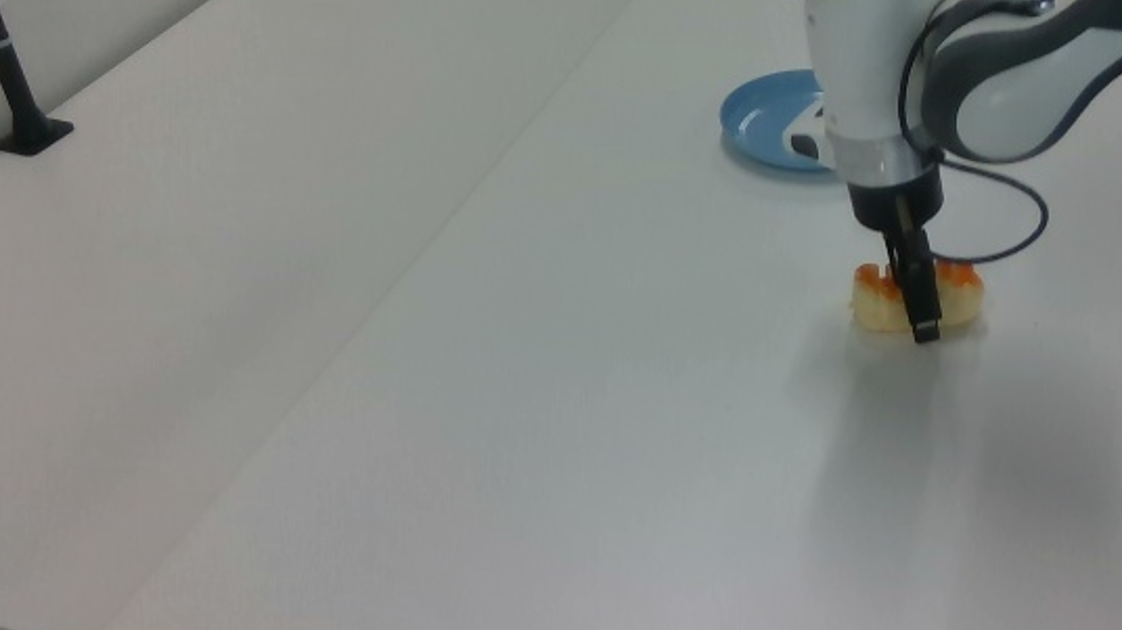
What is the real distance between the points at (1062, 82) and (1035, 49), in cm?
2.9
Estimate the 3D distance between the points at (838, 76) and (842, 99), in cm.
2.3
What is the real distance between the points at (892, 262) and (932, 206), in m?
0.06
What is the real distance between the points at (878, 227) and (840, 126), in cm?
10.4
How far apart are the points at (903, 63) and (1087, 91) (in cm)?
14.0
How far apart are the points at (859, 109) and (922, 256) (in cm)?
15.4
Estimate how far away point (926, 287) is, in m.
1.03
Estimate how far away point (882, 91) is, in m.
0.94
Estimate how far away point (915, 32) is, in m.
0.93
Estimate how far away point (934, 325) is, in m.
1.09
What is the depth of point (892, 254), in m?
1.07
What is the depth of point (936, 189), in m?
1.03
